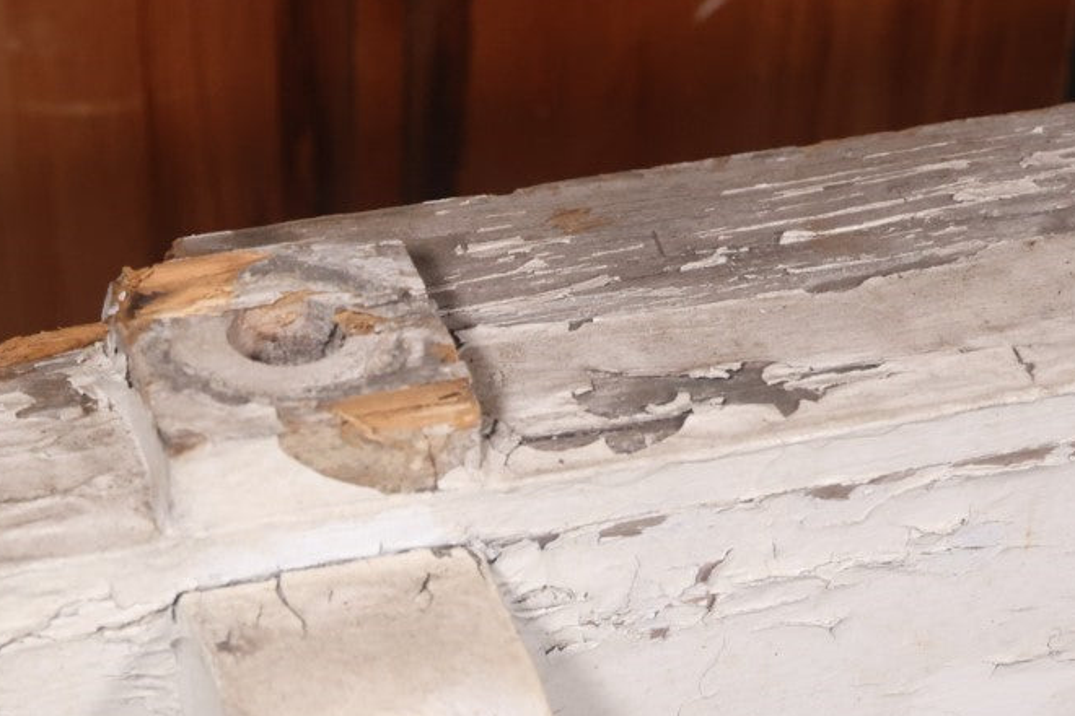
1. Judging by the image, how wide do you think the wooden corner block located at (295, 378) is?
6.3 centimeters
2. So how far away from us is the wooden corner block located at (295, 378) in this picture?
63.5 centimeters
